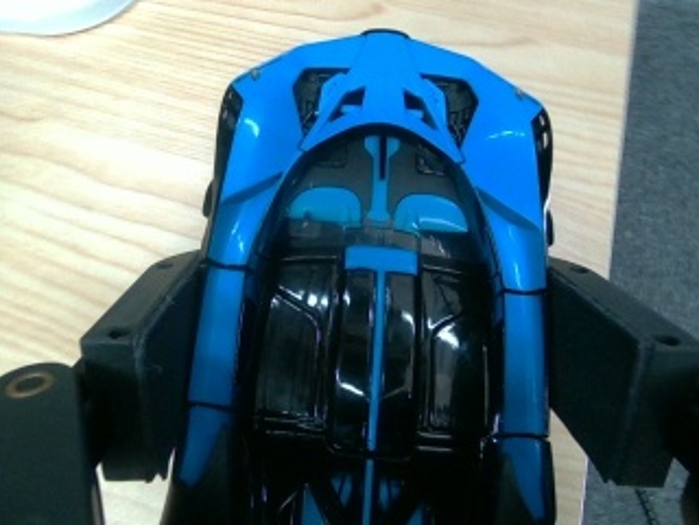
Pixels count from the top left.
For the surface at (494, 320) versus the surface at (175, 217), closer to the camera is the surface at (494, 320).
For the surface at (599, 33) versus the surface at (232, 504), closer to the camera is the surface at (232, 504).
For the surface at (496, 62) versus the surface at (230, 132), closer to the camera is the surface at (230, 132).
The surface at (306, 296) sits 0.08 meters from the camera.
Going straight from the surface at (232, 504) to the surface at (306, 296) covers 0.03 meters.
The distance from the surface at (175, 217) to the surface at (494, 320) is 0.13 meters.
